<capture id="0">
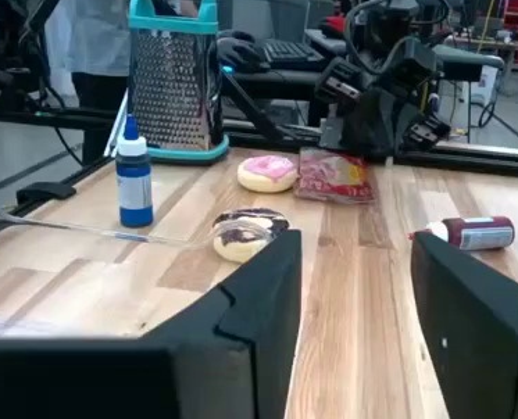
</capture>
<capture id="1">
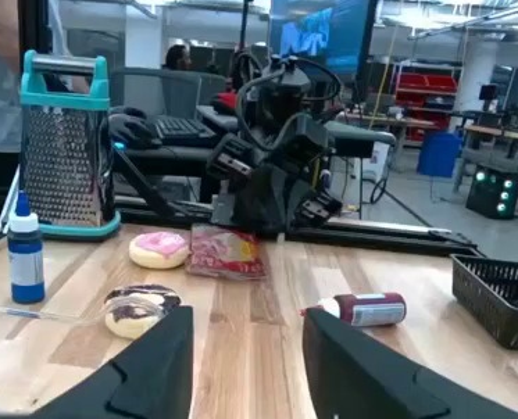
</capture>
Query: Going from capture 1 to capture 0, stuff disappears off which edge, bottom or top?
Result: top
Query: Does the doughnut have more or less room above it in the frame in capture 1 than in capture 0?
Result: more
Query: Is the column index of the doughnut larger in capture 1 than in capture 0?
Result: no
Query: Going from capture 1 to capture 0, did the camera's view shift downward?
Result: yes
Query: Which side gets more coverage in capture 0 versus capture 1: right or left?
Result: left
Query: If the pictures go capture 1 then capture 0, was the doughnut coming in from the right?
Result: no
